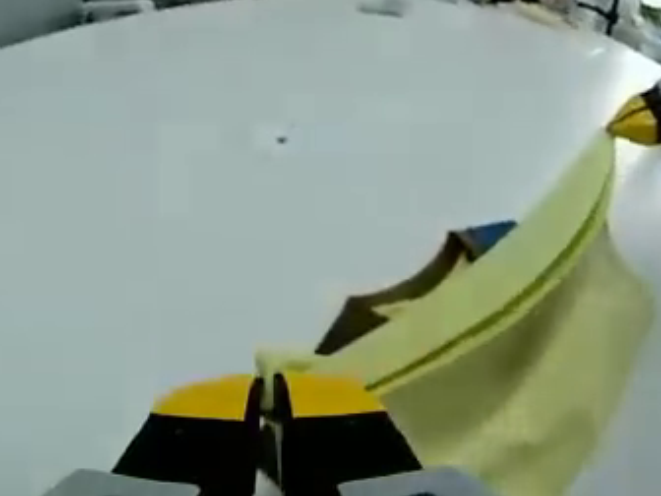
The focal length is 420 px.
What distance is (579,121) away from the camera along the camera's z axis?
617 mm

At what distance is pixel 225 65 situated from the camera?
0.56 meters

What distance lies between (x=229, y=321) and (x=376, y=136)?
287 millimetres

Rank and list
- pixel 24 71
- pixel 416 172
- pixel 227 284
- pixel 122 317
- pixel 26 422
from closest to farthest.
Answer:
pixel 26 422 < pixel 122 317 < pixel 227 284 < pixel 416 172 < pixel 24 71

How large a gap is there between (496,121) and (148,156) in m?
0.46

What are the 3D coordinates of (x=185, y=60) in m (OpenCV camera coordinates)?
(-0.218, -0.287, 0.567)

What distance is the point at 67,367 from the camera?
0.22 meters

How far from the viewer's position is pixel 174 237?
318 millimetres

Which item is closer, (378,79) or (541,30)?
(378,79)

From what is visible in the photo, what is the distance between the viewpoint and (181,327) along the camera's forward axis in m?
0.26

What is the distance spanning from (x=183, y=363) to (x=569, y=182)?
0.29m

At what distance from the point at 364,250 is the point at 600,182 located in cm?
19.5

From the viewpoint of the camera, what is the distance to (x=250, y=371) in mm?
252

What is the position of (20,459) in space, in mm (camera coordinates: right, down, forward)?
(-171, 135, 173)

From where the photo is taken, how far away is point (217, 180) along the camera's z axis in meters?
0.37

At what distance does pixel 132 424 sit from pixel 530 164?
1.628 ft

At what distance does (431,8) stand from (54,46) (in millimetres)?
978

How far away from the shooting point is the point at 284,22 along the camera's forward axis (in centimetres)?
75.1

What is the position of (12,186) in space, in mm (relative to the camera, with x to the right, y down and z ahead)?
(-311, -51, 322)

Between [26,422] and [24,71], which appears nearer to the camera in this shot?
[26,422]

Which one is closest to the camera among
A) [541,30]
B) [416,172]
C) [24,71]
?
[416,172]

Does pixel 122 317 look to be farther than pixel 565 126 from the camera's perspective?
No

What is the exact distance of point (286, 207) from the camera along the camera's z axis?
1.188 ft
